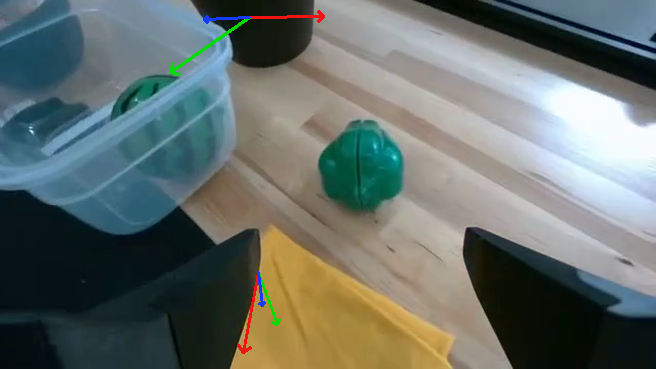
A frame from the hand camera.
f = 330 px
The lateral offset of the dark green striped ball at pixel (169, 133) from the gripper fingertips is 9.3cm left.
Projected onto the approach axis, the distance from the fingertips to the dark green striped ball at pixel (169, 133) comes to 6.7cm.
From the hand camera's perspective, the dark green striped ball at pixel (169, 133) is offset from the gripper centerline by 2.2cm up.
